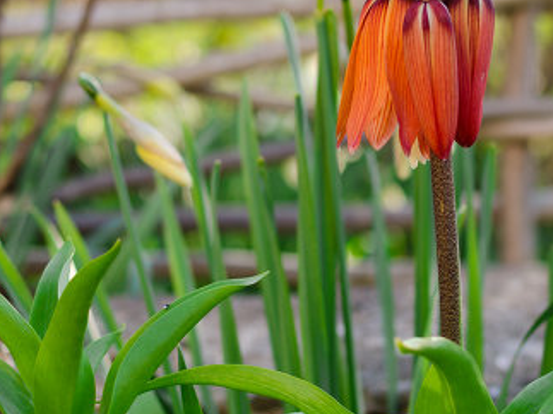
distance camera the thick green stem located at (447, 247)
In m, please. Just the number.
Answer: 0.61
